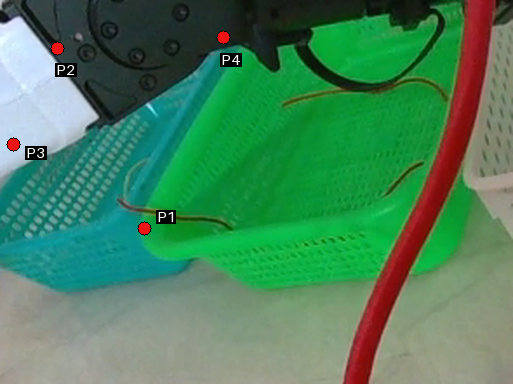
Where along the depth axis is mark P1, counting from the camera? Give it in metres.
0.528

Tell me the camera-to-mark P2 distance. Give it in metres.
0.264

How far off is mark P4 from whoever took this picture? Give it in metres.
0.273

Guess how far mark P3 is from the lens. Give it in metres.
0.277

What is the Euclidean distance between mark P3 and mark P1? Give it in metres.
0.256

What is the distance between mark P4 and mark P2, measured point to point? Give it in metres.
0.060

